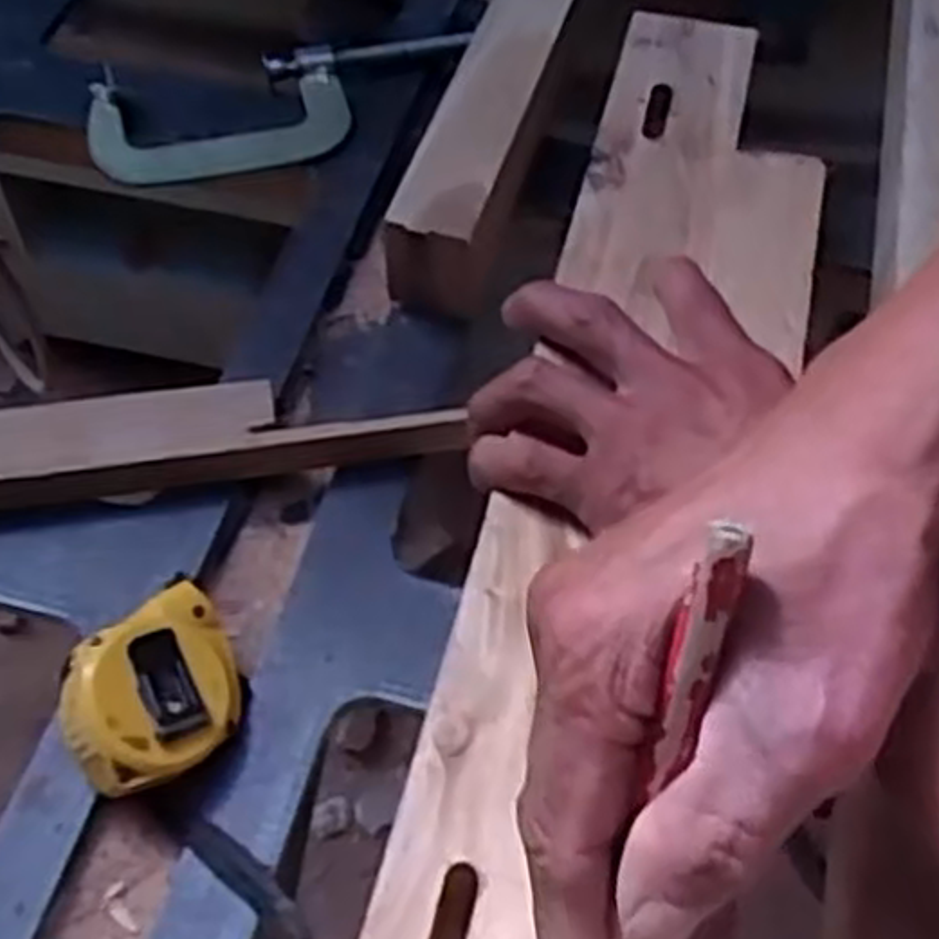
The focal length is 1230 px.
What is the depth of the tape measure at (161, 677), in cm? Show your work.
Edges: (66, 745), (233, 644)
Real size ≈ 6.5 cm
Apparent size = √((233 - 66)² + (745 - 644)²) = 195 px
Distance from the camera = focal length × real size / apparent size = 1230 × 6.5 / 195 = 41.0 cm
